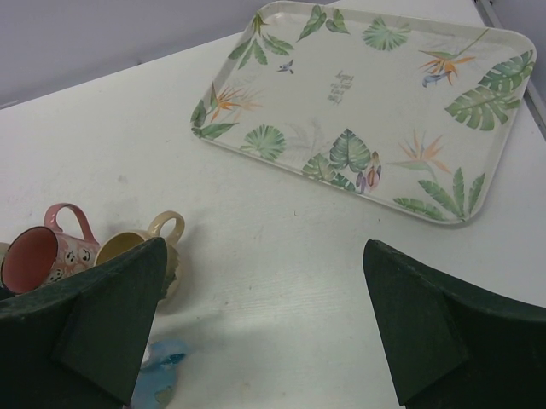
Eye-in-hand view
the point at [155, 130] camera depth:
585 mm
the point at [307, 94] distance to camera:
523 mm
the point at [235, 253] camera depth:
461 mm
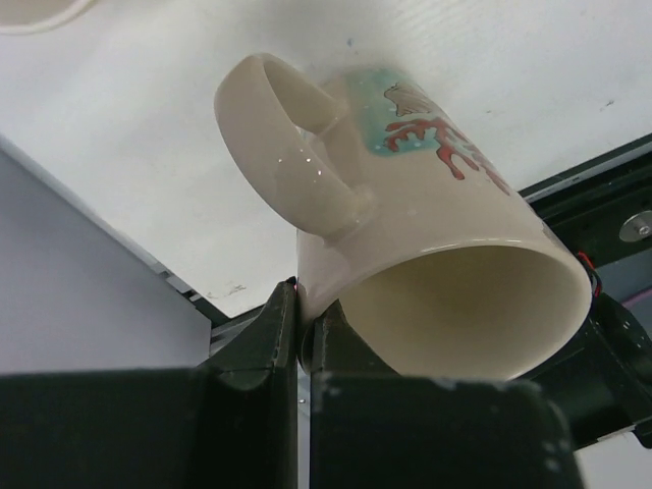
the point at [430, 33] camera depth:
208 mm
the point at [37, 25] distance to camera:
197 mm
the point at [316, 147] camera depth:
150 mm
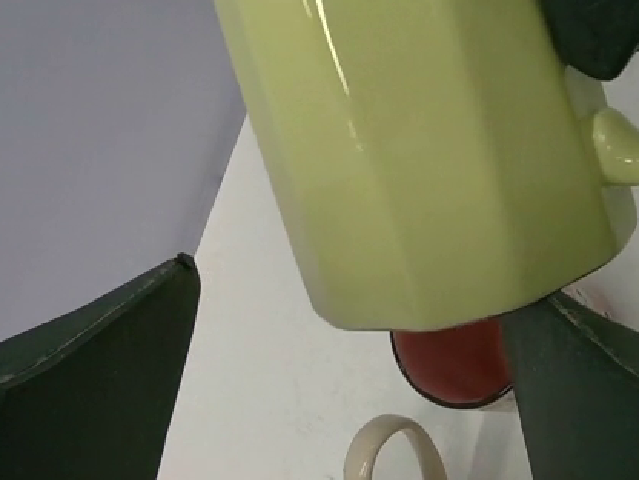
the point at [463, 183] camera depth:
112 mm
the point at [533, 445] distance to camera:
118 mm
the point at [174, 442] camera depth:
624 mm
